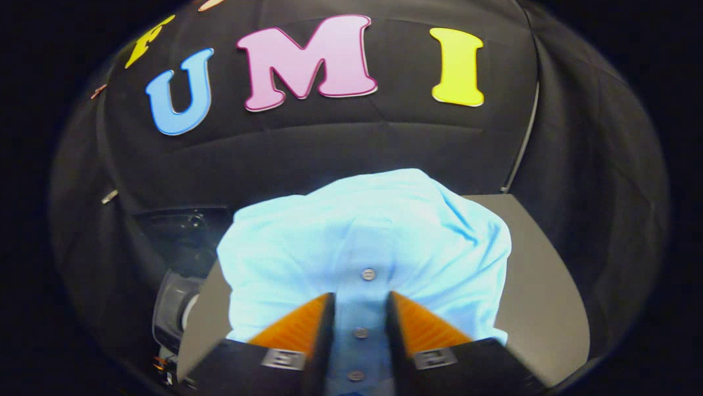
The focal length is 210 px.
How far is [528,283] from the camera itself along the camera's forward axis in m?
0.13

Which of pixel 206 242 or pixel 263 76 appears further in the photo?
pixel 263 76

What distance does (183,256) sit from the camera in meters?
0.39

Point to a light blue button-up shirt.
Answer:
(370, 232)

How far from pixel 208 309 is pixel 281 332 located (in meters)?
0.13

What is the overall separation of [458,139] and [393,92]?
0.25 m

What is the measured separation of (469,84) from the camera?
45.2 cm

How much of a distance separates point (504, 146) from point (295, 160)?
0.67 metres

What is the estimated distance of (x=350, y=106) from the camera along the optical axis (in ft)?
1.69

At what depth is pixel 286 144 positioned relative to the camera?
57.5 cm

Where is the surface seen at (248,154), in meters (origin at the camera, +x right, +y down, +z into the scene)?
(-0.313, -0.154, 0.587)

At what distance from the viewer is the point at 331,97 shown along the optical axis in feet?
1.64

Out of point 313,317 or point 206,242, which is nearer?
point 313,317

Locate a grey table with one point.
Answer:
(540, 297)

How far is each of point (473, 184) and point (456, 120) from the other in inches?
10.70

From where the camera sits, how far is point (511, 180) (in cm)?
62.8

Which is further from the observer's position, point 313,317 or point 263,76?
point 263,76

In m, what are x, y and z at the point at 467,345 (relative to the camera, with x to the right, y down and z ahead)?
(0.044, 0.065, 0.054)

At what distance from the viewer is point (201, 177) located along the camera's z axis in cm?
62.4
